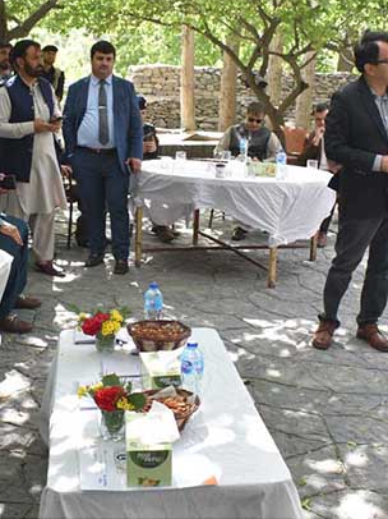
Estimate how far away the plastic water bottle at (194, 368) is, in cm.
289.8
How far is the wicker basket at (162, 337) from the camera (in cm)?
311.7
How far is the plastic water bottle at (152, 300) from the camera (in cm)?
367.4
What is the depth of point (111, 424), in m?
2.44
